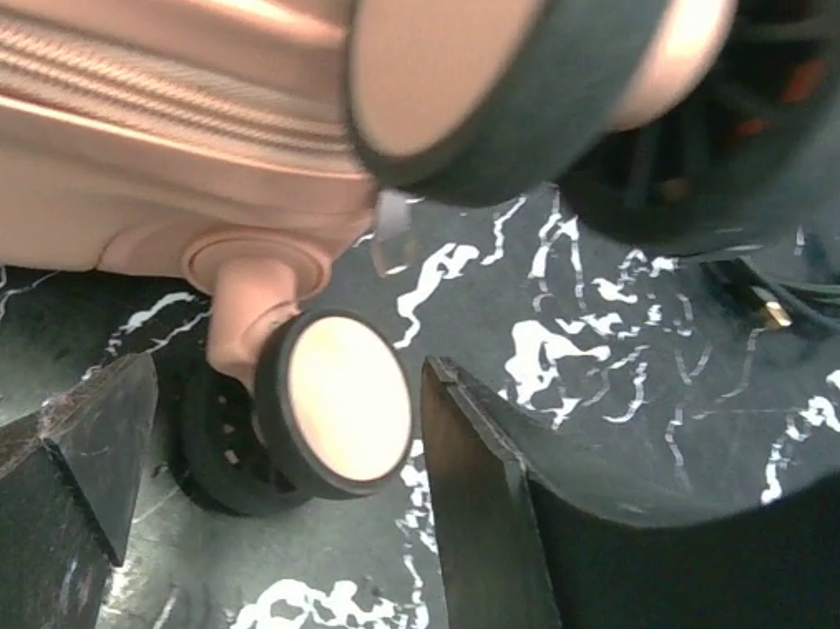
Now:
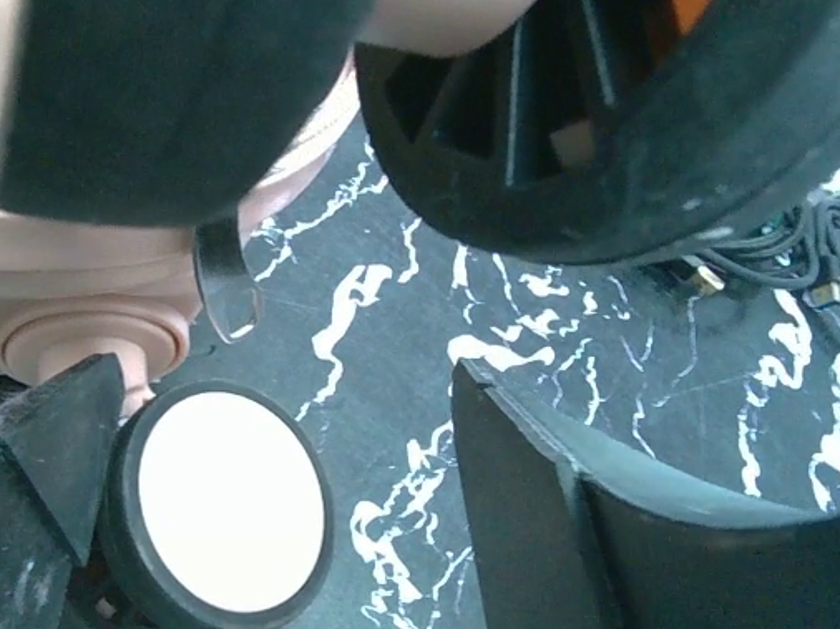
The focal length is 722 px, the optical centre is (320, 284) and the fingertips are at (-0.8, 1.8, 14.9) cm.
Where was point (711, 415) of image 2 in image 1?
[746, 437]
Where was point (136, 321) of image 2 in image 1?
[298, 253]
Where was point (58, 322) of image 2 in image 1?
[243, 243]
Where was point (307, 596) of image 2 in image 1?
[381, 485]
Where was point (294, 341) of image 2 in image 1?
[383, 296]
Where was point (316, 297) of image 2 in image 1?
[408, 263]
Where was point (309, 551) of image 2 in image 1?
[395, 450]
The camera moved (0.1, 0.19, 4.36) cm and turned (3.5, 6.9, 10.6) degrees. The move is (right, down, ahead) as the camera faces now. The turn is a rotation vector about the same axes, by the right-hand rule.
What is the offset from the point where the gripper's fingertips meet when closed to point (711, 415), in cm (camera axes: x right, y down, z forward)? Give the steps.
Same point in image 1: (746, 437)
Lens distortion: small
With the camera's turn undone = (746, 437) rotated by (-3.5, -6.9, -10.6) degrees = (664, 403)
Shift in x = 664 - 711 = -47 px
Pixels from centre = 664 - 320 = 344 px
Depth = (focal length * move right - pixels from centre * move ahead) / shift = (722 * 0.1 - 344 * 4.36) / (-47) = (72.2 - 1499.84) / (-47) = -1427.64 / (-47) = 30.4 cm
Right of the camera: about 16.6 cm
Down from the camera: about 5.6 cm
Offset = (right, down, depth) - fingertips = (16.6, 5.6, 30.4) - (-0.8, 1.8, 14.9) = (17.4, 3.8, 15.5) cm
If I closed now, would that point be between the fingertips? no
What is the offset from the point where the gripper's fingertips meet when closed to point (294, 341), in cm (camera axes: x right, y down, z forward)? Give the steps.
Same point in image 1: (383, 296)
Lens distortion: small
With the camera's turn undone = (383, 296) rotated by (-3.5, -6.9, -10.6) degrees = (302, 336)
Shift in x = 302 - 294 = 8 px, too small to triangulate
Depth: about 24.2 cm
Right of the camera = (x - centre x) * depth / focal length = (294 - 320) * 24.2 / 722 = -0.9 cm
Down from the camera = (y - centre y) * depth / focal length = (341 - 284) * 24.2 / 722 = 1.9 cm
Offset = (right, down, depth) - fingertips = (-0.9, 1.9, 24.2) - (-0.8, 1.8, 14.9) = (-0.1, 0.1, 9.3) cm
If I closed now, would that point be between the fingertips? no
